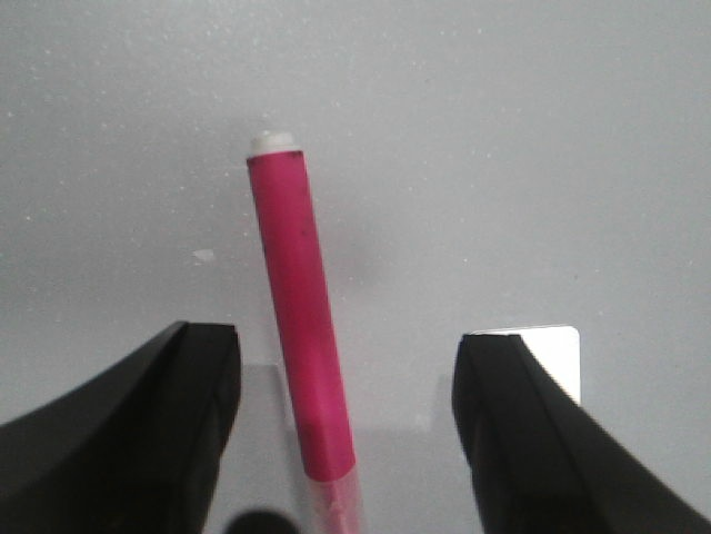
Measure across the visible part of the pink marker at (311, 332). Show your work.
Physical size ≈ 1.5 cm
Edges: (281, 339), (332, 329)
Size in the image = √((332 - 281)² + (339 - 329)²) = 52 px
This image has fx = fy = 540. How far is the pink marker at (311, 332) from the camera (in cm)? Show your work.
Distance from the camera = focal length · physical size / size in the image = 540 · 1.5 / 52 = 15.6 cm
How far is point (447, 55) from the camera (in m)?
0.16
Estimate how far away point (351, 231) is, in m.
0.16
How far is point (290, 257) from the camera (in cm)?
14.7
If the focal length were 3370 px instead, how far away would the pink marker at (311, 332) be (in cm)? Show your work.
Distance from the camera = focal length · physical size / size in the image = 3370 · 1.5 / 52 = 97.2 cm
